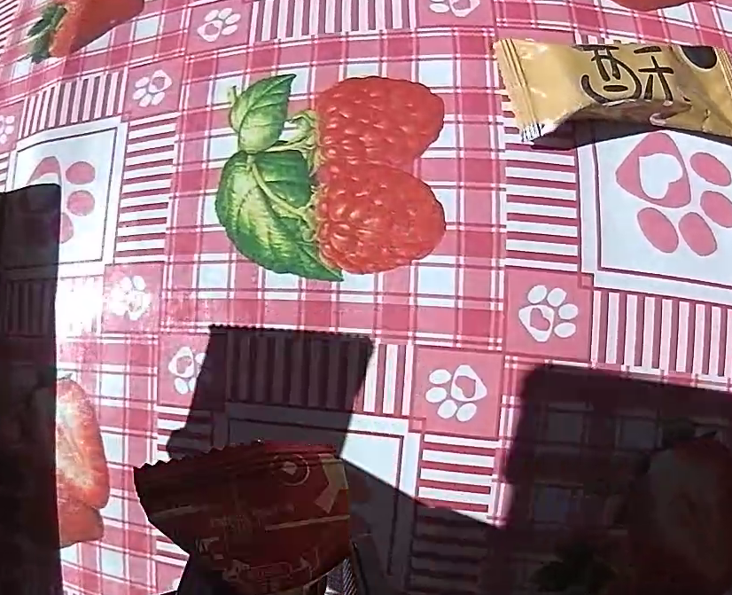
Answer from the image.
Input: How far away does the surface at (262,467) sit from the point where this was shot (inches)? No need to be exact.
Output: 4 inches.
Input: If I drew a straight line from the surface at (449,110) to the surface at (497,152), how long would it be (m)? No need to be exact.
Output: 0.02 metres.
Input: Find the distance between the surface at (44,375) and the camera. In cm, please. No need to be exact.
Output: 21 centimetres.
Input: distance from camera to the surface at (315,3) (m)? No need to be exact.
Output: 0.20 metres.
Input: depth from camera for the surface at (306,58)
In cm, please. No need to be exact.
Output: 20 centimetres.
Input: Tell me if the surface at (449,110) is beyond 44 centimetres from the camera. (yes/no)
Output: No.
